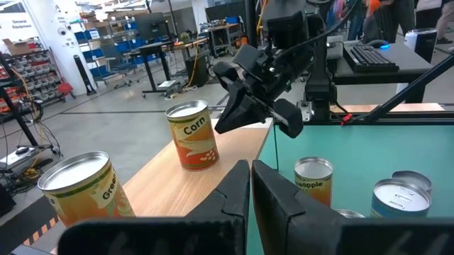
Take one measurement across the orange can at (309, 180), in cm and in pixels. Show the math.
True size ≈ 6.0 cm
Edges: (295, 179), (331, 182)
Apparent size = sqrt((331 - 295)^2 + (182 - 179)^2) = 36 px
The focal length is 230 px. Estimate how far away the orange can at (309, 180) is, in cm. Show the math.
Depth = focal length * true size / apparent size = 230 * 6.0 / 36 = 38.3 cm
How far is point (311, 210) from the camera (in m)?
0.06
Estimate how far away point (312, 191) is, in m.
0.39
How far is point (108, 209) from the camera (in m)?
0.24
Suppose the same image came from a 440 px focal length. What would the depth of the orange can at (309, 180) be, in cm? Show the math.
Depth = focal length * true size / apparent size = 440 * 6.0 / 36 = 73.3 cm
